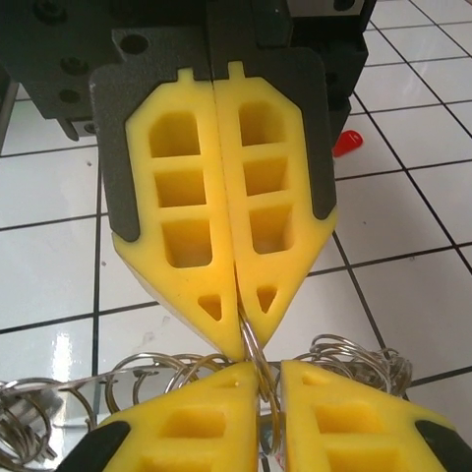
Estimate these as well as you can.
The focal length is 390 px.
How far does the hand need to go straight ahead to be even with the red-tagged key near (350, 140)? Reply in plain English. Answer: Moving straight along its axis, the tool tip reaches the level of the red-tagged key near (350, 140) after 35.0 centimetres.
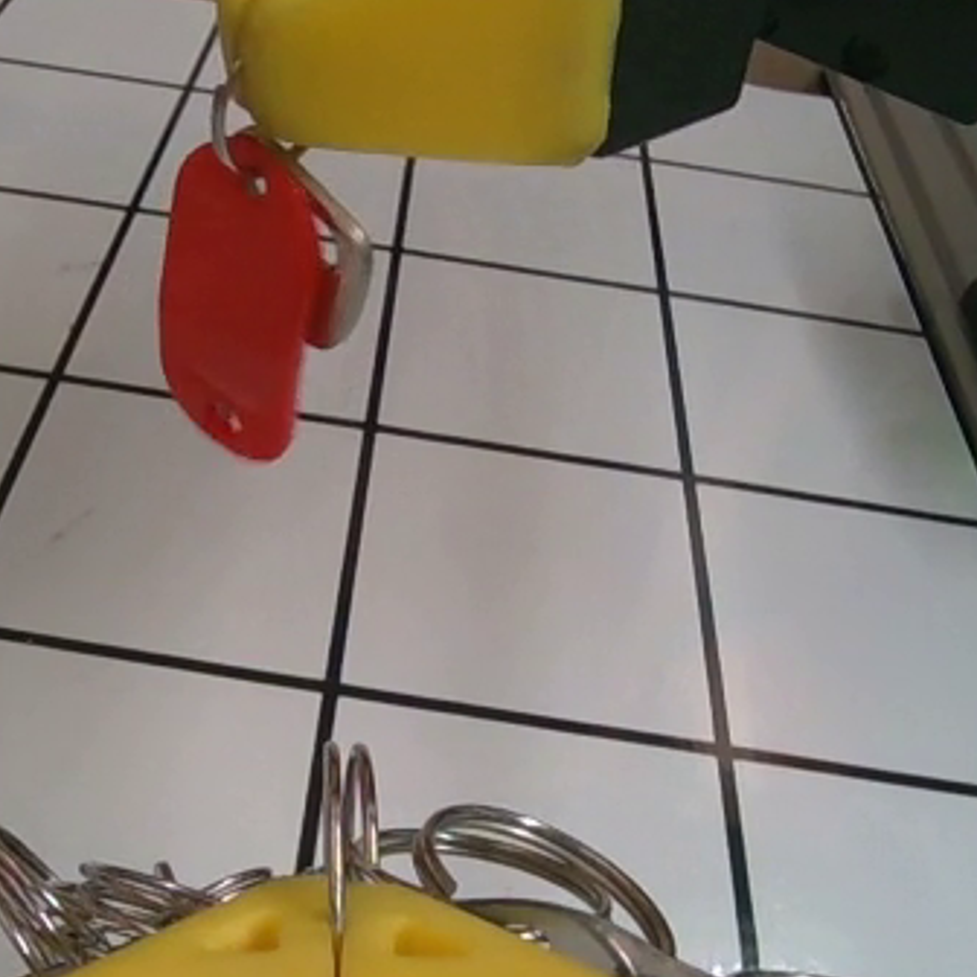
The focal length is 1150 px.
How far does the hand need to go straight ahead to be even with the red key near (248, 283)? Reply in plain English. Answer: Moving straight along its axis, the tool tip reaches the level of the red key near (248, 283) after 5.9 centimetres.
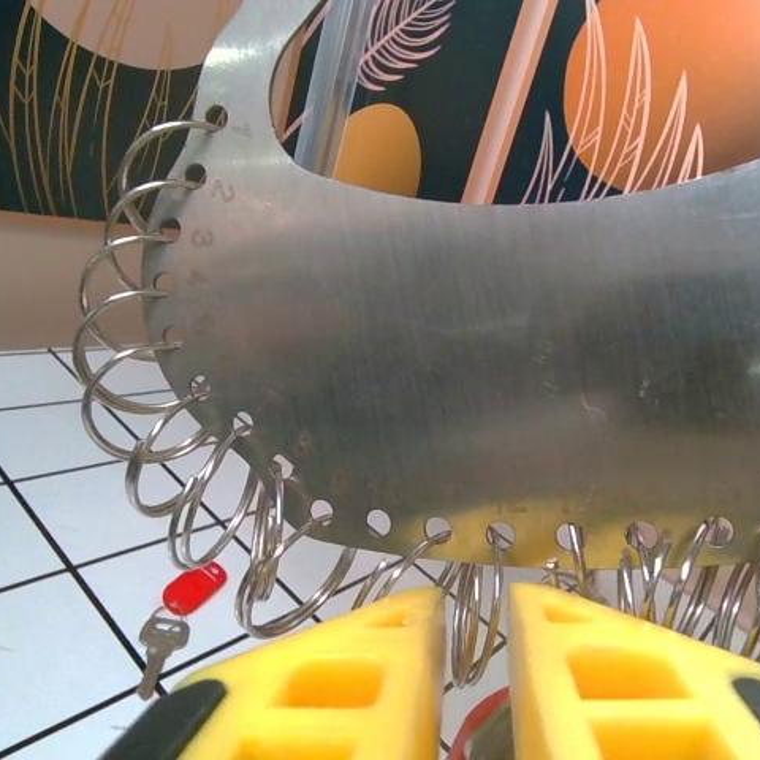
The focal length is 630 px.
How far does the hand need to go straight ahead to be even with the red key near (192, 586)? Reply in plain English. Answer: Moving straight along its axis, the tool tip reaches the level of the red key near (192, 586) after 22.0 centimetres.
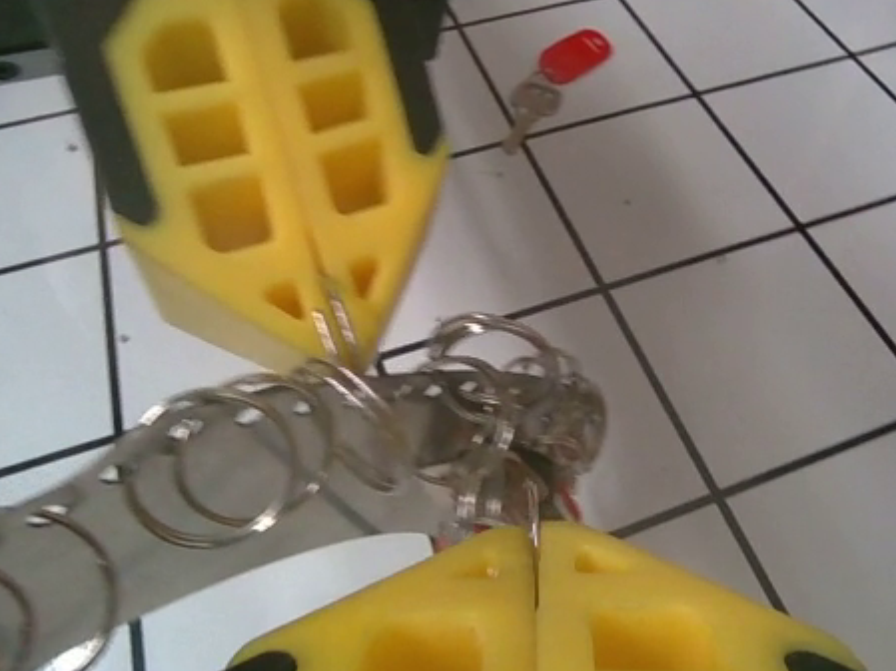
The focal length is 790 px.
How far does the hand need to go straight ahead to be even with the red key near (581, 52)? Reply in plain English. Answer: Moving straight along its axis, the tool tip reaches the level of the red key near (581, 52) after 37.4 centimetres.
